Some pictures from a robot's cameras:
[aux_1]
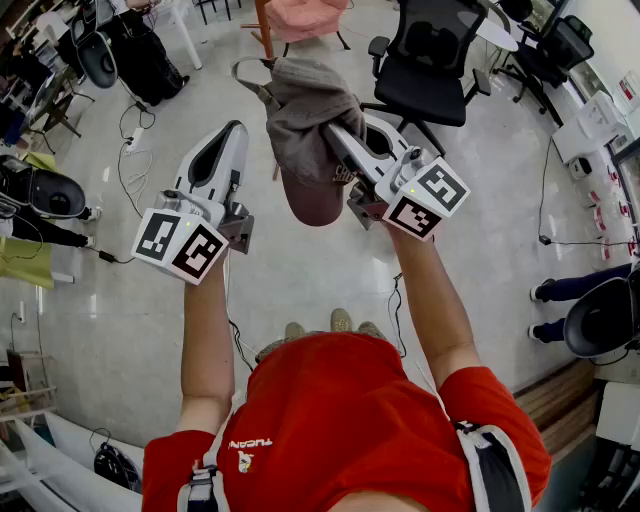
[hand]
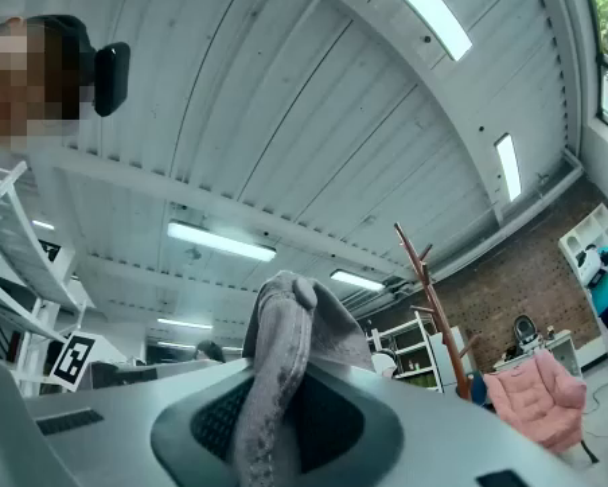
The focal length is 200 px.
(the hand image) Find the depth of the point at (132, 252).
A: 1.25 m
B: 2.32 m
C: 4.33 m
B
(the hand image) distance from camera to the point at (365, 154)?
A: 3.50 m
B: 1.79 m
B
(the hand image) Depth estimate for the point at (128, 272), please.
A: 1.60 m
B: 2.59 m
B
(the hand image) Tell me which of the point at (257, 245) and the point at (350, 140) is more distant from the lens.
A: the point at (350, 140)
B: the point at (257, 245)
B
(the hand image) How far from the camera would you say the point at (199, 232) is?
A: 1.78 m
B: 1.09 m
A
